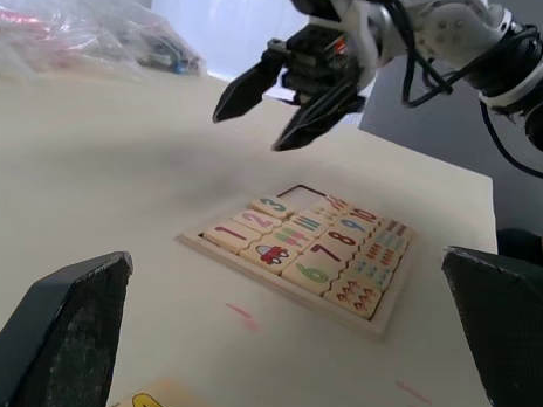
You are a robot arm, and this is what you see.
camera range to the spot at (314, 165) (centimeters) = 52.9
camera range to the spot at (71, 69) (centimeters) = 60.2
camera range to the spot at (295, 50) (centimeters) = 33.8
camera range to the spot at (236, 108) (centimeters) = 35.0
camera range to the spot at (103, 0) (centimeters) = 74.8
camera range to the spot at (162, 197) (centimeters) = 31.9
